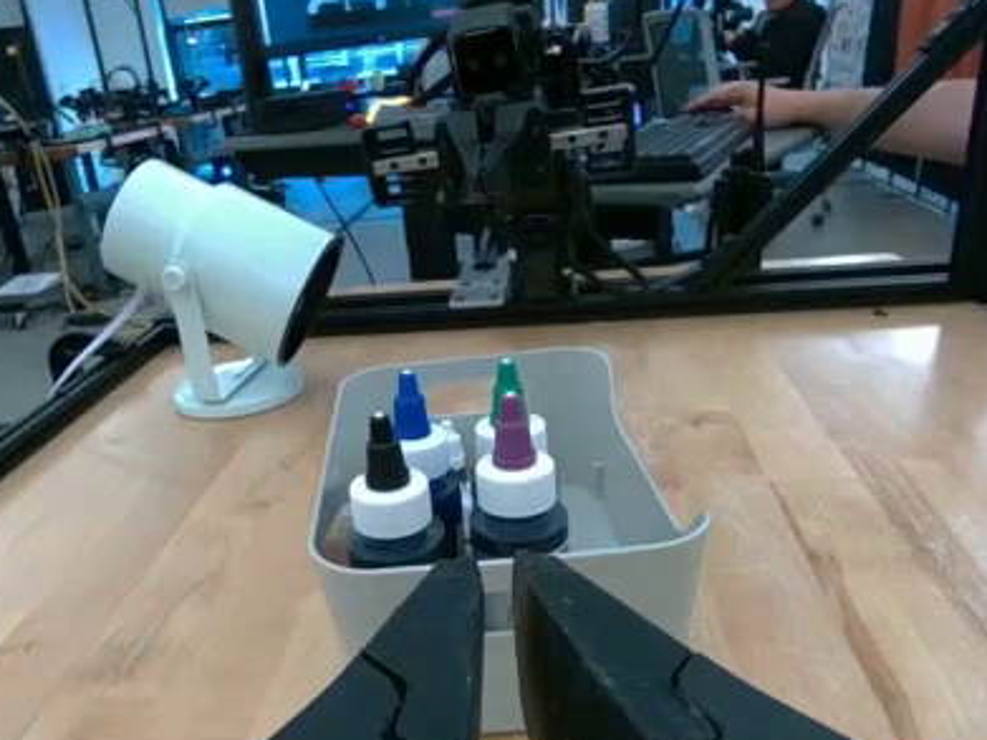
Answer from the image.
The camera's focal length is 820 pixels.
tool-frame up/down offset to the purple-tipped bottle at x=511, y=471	Down 5.5 centimeters
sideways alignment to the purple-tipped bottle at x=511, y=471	Right 2.4 centimeters
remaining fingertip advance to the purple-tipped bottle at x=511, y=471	16.8 centimeters
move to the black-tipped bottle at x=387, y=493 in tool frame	Left 2.0 centimeters; down 6.2 centimeters; forward 16.4 centimeters
